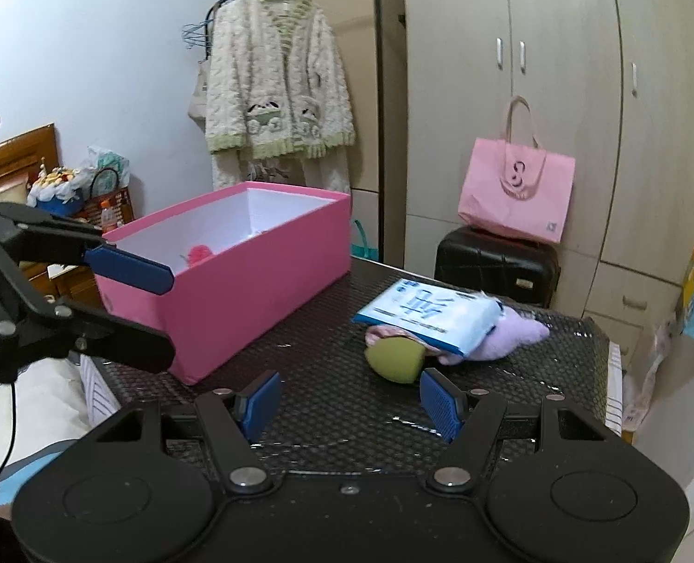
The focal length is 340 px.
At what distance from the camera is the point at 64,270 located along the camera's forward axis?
2.938 feet

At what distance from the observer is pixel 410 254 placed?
1276 millimetres

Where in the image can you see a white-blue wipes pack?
[428,316]

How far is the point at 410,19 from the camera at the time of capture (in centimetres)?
89.4

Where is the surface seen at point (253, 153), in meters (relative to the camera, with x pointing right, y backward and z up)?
(-0.303, -1.055, 0.423)

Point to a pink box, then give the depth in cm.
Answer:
(261,293), 34.4 cm

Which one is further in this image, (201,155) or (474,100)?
(201,155)

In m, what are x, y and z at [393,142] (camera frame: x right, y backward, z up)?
(0.181, -1.277, 0.545)

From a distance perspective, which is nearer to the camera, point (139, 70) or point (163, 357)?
point (163, 357)

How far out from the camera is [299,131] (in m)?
1.12

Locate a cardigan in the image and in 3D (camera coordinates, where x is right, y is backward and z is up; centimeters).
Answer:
[275,80], at (-23.5, -99.2, 66.6)

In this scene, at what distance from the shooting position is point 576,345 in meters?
0.32

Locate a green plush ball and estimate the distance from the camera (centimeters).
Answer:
(396, 360), 28.2 centimeters

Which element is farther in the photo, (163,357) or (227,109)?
(227,109)

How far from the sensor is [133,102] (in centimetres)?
117.1

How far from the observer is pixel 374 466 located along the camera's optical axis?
0.22 m

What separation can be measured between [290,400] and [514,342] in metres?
0.21

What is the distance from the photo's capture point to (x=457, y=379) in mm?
291

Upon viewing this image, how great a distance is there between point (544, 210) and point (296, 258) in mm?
747

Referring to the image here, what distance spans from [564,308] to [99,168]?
1.79 m

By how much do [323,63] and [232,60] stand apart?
0.34 metres
